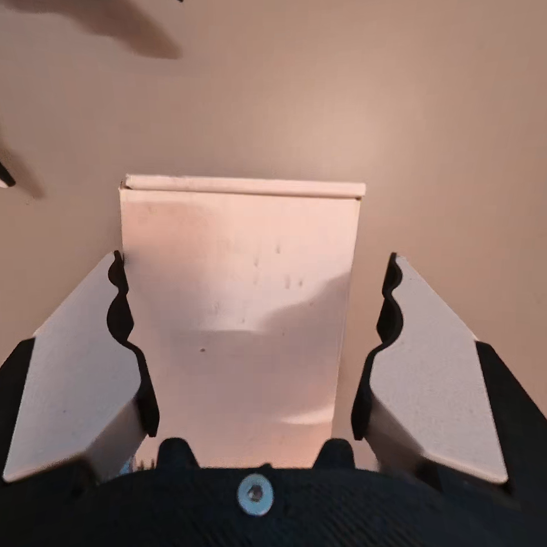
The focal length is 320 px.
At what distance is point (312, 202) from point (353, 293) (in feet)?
0.29

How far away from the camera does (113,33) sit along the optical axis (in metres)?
0.16

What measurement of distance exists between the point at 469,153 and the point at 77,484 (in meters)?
0.23

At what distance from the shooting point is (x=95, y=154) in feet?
0.58

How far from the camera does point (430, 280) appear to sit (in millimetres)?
207

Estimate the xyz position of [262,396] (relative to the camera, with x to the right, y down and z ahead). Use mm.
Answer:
(-6, 62, 158)

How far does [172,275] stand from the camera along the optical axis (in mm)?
142

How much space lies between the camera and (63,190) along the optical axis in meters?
0.18

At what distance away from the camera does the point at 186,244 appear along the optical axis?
0.14m

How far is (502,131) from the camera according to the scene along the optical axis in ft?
0.62

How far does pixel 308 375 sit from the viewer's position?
0.16 m

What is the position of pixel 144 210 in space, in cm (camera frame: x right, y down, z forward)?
(-5.7, -2.7, 13.5)

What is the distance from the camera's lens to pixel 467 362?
0.08 metres

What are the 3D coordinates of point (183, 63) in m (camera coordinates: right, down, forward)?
(-0.050, -0.114, 0.169)
